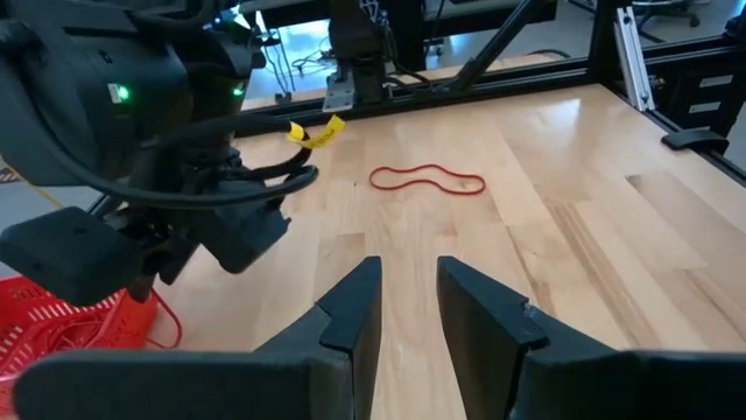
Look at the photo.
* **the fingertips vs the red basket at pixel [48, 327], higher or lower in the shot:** Higher
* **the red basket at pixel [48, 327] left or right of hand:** Left
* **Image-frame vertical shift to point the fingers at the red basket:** Down
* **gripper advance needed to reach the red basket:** 19.5 centimeters
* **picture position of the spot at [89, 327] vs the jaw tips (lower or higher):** Lower
